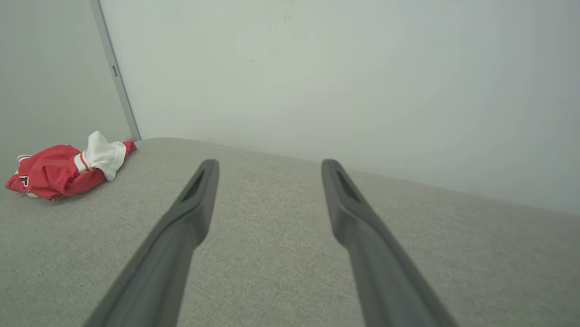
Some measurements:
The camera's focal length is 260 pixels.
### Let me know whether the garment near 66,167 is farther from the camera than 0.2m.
Yes.

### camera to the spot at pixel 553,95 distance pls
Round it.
About 0.43m.

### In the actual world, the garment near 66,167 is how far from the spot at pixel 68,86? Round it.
About 0.59m.

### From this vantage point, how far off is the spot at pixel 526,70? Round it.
About 0.43m.

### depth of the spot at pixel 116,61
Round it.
About 0.89m.

